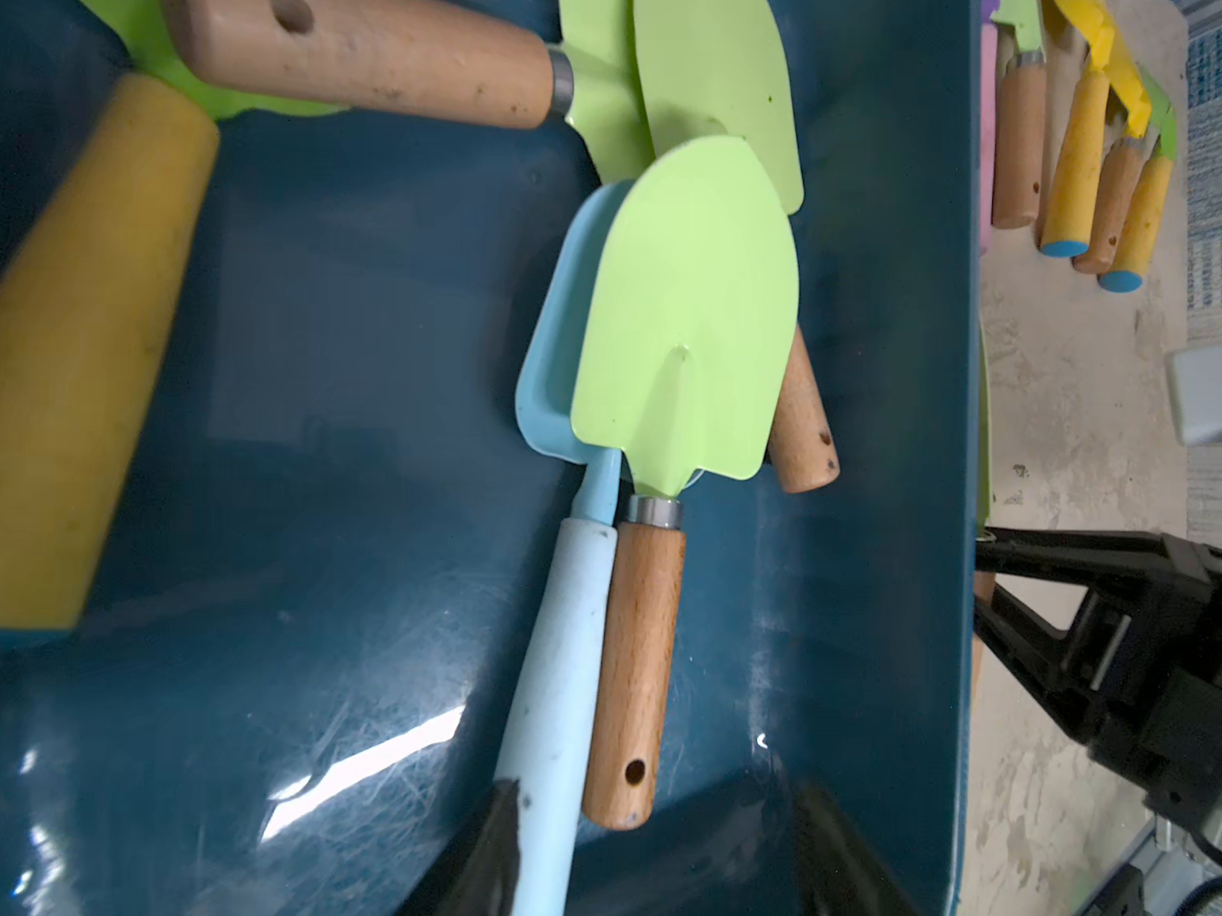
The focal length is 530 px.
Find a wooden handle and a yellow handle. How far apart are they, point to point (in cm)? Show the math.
Wooden handle: at (649, 556), depth ≈ 16.1 cm
Yellow handle: at (1077, 173), depth ≈ 33.4 cm
Offset across the image ≈ 33.1 cm
Depth offset = 33.4 - 16.1 = 17.3 cm
Straight-line distance = √(offset across the image² + depth offset²) = √(33.1² + 17.3²) = 37.3 cm
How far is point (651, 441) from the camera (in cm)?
16.2
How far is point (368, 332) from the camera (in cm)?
13.6
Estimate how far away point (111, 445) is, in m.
0.092
